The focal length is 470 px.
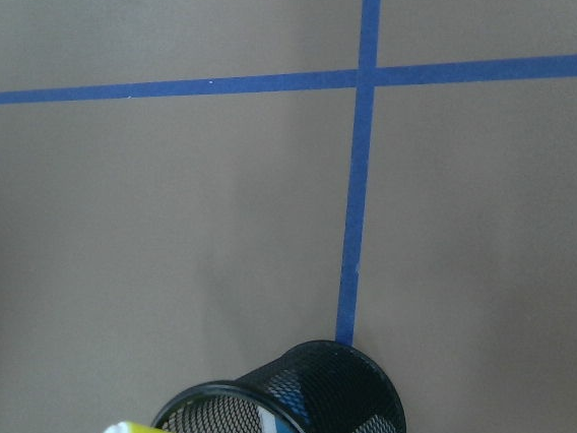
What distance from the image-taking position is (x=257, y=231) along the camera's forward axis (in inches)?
11.03

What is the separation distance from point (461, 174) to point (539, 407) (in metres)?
0.112

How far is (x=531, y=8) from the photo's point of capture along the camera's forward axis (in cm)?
21.8

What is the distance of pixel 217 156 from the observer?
0.966 feet

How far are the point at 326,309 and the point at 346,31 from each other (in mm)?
154

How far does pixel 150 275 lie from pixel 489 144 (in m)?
0.223

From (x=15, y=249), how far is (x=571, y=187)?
15.31 inches

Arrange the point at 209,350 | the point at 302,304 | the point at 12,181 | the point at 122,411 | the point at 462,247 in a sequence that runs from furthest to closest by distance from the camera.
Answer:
1. the point at 12,181
2. the point at 122,411
3. the point at 209,350
4. the point at 302,304
5. the point at 462,247

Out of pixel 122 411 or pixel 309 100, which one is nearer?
pixel 309 100

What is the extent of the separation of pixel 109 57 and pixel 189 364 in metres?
0.224

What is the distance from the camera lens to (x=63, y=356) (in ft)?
1.150

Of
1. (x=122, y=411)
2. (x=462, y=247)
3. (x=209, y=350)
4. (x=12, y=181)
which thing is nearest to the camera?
(x=462, y=247)

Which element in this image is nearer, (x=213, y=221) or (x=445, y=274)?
(x=445, y=274)

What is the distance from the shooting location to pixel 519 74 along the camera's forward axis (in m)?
0.220

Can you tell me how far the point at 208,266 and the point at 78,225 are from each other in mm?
121

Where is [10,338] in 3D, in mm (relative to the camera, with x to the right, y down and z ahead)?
(-224, 99, 379)

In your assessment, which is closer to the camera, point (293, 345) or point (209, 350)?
point (293, 345)

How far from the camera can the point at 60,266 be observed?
1.166 ft

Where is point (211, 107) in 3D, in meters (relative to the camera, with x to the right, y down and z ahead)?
(-0.049, -0.070, 0.298)

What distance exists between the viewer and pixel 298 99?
27.0 cm

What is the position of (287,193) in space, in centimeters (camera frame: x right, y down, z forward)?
(0.0, -1.3, 27.2)

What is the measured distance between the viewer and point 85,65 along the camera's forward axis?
0.350 meters

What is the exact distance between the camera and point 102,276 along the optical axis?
1.102 ft
